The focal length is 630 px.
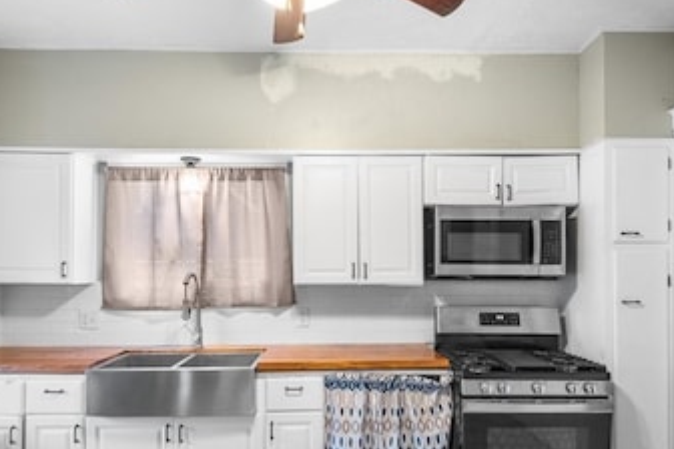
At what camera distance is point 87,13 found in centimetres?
313

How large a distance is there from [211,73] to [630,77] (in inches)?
87.4

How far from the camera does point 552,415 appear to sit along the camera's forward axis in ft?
9.44

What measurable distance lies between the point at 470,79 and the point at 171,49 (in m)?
1.67

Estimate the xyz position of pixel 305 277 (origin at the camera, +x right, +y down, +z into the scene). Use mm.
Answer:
(-167, 299, 3424)

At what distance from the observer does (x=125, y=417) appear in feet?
9.71

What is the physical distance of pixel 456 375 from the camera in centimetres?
300

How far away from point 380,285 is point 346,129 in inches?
35.6

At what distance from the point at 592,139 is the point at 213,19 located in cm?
204

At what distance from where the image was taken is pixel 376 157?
3461mm

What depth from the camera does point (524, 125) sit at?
11.9 feet

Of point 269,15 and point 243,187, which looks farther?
point 243,187

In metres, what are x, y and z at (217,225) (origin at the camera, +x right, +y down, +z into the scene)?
(-0.69, 0.02, 3.66)

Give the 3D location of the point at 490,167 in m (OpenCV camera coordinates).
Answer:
(0.83, -0.30, 3.45)

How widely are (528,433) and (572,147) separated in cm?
165

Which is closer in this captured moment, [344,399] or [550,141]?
[344,399]

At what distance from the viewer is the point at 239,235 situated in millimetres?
3666

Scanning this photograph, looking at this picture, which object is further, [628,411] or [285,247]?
[285,247]

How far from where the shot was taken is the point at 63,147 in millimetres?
3531

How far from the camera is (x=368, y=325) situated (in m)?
3.66

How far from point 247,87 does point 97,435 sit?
79.0 inches
